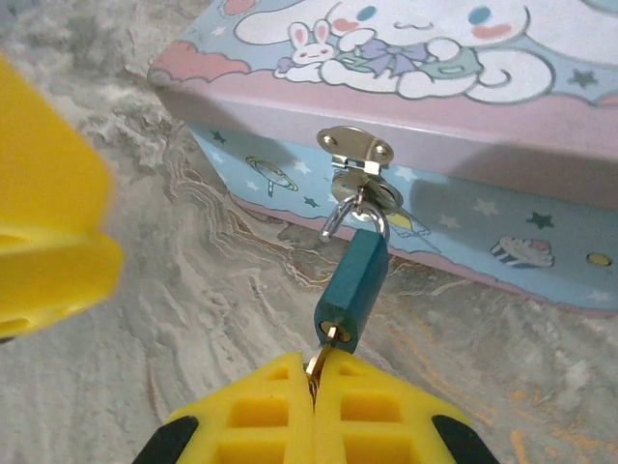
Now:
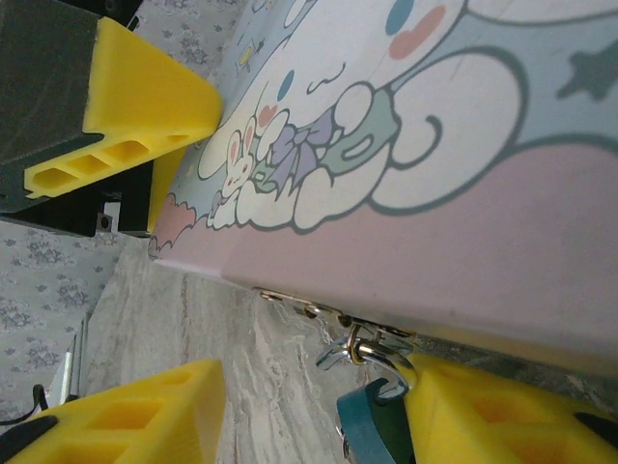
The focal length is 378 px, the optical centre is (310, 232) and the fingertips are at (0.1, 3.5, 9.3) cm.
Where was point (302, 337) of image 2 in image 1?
[257, 270]
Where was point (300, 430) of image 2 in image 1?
[260, 352]
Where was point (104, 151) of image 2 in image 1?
out of view
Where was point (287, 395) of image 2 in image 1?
[237, 323]
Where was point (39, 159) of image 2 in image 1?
out of view
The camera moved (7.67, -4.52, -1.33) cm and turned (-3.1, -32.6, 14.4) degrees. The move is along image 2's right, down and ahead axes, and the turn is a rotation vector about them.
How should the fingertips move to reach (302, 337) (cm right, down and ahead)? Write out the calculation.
Same point in image 1: (257, 270)
Lens distortion: small
Without the rotation = (257, 270) rotated by (3.1, 32.6, -14.4) degrees = (491, 235)
Shift in x = 491 − 302 = 189 px
Pixels from centre = 491 − 310 = 181 px
Depth = (focal length × move right − pixels from centre × move ahead) / shift = (378 × 7.67 − 181 × (-1.33)) / 189 = (2899.26 − (-240.73)) / 189 = 3139.99 / 189 = 16.6 cm
Right of the camera = (x − centre x) × depth / focal length = (302 − 310) × 16.6 / 378 = -0.4 cm
Down from the camera = (y − centre y) × depth / focal length = (337 − 232) × 16.6 / 378 = 4.6 cm
From the fingertips = (right, down, depth) − fingertips = (-0.4, 4.6, 16.6) − (0.1, 3.5, 9.3) = (-0.5, 1.1, 7.3) cm
Between the fingers? no
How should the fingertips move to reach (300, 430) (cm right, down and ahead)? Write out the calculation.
Same point in image 1: (260, 352)
Lens distortion: small
Without the rotation = (260, 352) rotated by (3.1, 32.6, -14.4) degrees = (517, 322)
Shift in x = 517 − 300 = 217 px
Pixels from centre = 517 − 310 = 207 px
Depth = (focal length × move right − pixels from centre × move ahead) / shift = (378 × 7.67 − 207 × (-1.33)) / 217 = (2899.26 − (-275.31)) / 217 = 3174.57 / 217 = 14.6 cm
Right of the camera = (x − centre x) × depth / focal length = (300 − 310) × 14.6 / 378 = -0.4 cm
Down from the camera = (y − centre y) × depth / focal length = (430 − 232) × 14.6 / 378 = 7.6 cm
From the fingertips = (right, down, depth) − fingertips = (-0.4, 7.6, 14.6) − (0.1, 3.5, 9.3) = (-0.5, 4.1, 5.3) cm
Between the fingers? no
